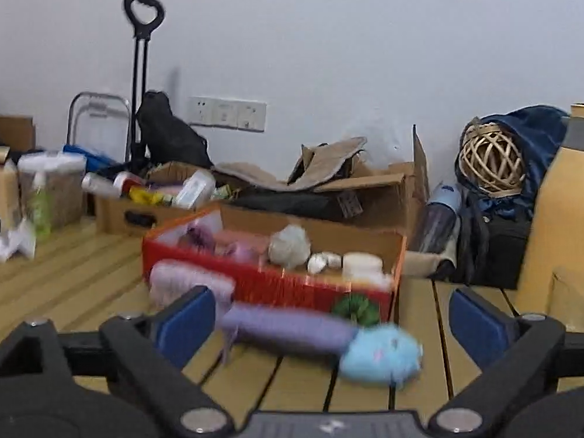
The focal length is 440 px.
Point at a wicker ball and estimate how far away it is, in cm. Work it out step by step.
Position in the image: (489, 157)
Edges: (491, 122), (491, 197)
Span in the image = 197 - 122 = 75 px
True span ≈ 19.0 cm
Distance = focal length * true span / span in the image = 440 * 19.0 / 75 = 111.5 cm
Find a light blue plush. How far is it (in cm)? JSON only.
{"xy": [382, 353], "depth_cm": 39.7}
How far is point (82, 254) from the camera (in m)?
0.605
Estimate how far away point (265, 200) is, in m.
0.791
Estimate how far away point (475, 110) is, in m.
1.170
